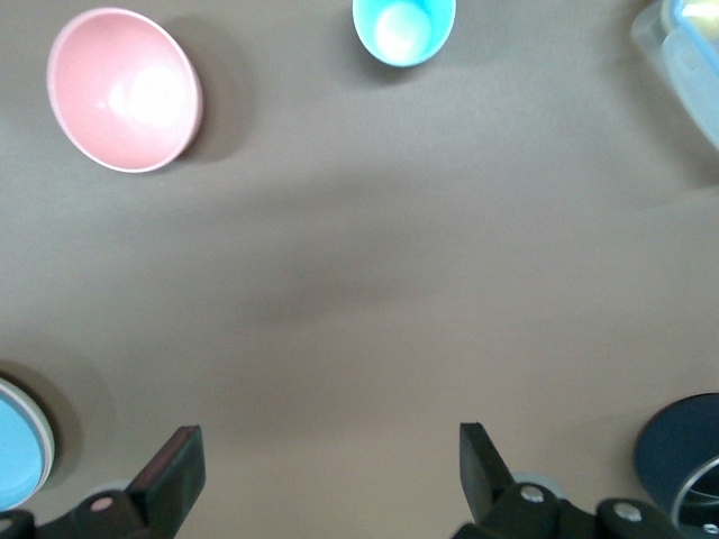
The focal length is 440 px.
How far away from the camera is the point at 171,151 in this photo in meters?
0.428

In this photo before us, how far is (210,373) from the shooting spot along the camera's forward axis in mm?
521

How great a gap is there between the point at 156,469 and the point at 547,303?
0.424 m

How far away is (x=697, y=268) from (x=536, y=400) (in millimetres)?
213

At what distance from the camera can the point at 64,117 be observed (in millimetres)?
399

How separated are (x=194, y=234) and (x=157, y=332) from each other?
135 millimetres

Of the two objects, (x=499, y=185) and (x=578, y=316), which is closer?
(x=499, y=185)

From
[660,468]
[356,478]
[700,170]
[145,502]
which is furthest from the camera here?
[356,478]

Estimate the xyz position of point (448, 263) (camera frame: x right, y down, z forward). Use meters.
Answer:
(0.090, -0.008, 0.455)

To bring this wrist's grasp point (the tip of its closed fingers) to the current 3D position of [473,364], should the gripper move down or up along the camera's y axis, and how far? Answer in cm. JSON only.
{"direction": "down", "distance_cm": 4.5}

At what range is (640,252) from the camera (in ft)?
1.427

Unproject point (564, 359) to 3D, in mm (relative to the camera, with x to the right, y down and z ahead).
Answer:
(223, 98, 477)

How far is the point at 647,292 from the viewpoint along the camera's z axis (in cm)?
44.6

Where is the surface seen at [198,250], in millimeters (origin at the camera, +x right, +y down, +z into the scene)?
(-180, -22, 476)

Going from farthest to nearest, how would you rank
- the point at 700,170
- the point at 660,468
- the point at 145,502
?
the point at 660,468 > the point at 700,170 > the point at 145,502

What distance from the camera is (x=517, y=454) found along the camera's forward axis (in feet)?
1.700

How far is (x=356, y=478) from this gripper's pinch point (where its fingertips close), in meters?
0.436

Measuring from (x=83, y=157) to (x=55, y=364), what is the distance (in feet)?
0.867

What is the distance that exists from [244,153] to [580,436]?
491mm

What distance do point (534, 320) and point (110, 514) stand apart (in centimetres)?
44.0

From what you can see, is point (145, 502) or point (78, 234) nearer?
point (145, 502)

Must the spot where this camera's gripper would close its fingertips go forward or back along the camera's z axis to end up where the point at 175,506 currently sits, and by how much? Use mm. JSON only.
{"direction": "back", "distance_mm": 38}

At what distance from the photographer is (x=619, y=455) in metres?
0.506

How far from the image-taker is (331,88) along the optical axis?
16.31 inches

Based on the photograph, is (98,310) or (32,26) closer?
(32,26)

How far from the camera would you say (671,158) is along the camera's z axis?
1.334 ft

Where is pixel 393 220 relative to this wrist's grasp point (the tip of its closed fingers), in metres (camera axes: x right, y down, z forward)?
(0.043, -0.112, 0.283)
